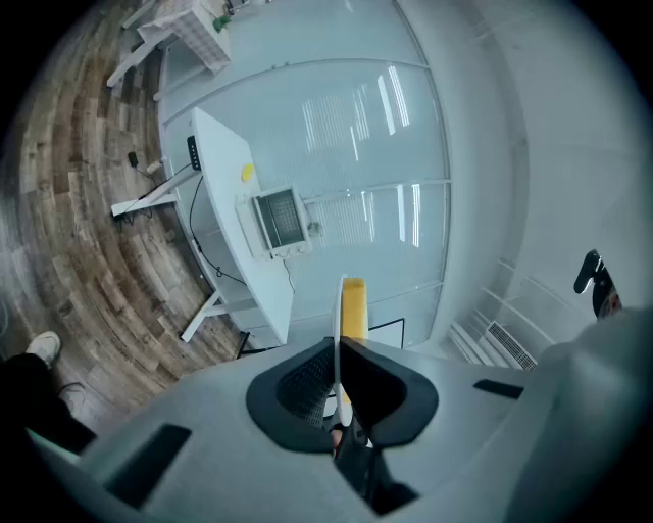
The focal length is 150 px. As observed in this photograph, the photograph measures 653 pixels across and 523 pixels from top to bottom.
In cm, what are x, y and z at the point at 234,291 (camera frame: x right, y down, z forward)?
(-92.2, 28.1, 131.5)

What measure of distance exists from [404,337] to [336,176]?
226.4cm

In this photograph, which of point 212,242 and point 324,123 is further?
point 212,242

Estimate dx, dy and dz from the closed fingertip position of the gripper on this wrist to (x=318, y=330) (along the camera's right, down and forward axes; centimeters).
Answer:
(-14.5, 72.3, 155.0)

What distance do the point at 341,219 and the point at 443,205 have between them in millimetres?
1042

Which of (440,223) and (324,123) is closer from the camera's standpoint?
(324,123)

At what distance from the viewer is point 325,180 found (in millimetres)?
1055

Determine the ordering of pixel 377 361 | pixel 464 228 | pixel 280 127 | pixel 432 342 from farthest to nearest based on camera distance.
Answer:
pixel 432 342 > pixel 464 228 > pixel 280 127 > pixel 377 361

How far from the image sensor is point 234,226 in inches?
23.32

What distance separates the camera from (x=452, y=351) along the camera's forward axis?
215.8 centimetres

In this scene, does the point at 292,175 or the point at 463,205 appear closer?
the point at 292,175

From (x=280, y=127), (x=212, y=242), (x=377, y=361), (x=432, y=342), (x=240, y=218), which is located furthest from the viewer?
(x=432, y=342)

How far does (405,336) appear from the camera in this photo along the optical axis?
2021 millimetres

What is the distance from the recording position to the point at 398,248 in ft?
4.532

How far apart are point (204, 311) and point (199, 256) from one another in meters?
0.476

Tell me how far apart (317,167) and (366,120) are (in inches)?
21.13

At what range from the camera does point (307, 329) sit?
163.2 centimetres

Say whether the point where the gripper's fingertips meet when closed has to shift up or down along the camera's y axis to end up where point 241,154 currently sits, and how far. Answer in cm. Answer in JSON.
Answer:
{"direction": "up", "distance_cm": 69.6}

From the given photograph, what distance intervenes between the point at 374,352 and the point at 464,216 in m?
1.974

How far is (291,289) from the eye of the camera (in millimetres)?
1201

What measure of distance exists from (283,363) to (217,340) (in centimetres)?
158.5

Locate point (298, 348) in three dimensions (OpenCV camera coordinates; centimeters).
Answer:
(-1.9, 5.2, 8.4)

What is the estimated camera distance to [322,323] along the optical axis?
1.622 metres

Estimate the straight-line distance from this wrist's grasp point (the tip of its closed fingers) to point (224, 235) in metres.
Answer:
0.621

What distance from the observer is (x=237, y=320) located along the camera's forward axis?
4.728 feet

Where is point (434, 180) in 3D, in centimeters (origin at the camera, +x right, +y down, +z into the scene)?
(93.2, -74.1, 114.2)

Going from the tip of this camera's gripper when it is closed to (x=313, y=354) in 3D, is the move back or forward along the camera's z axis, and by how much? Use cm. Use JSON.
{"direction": "back", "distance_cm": 3.2}
